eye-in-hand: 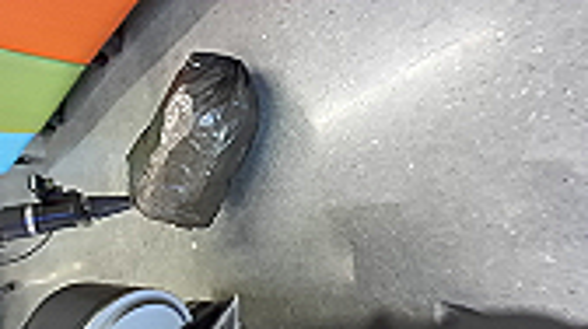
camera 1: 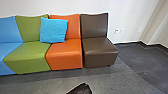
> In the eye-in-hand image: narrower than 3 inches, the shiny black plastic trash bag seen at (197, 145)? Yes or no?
no
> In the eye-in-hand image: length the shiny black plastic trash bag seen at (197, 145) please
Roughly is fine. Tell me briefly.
14 inches.
